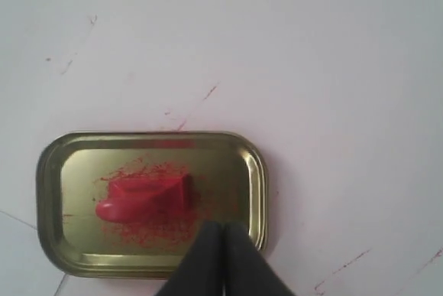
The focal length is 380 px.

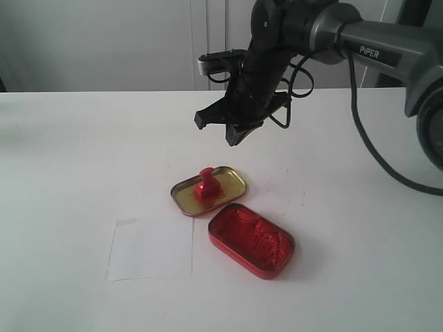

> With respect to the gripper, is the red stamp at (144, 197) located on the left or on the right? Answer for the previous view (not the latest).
left
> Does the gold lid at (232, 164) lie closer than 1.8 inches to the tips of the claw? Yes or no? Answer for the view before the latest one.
No.
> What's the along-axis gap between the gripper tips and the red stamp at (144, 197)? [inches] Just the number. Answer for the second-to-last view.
3.9
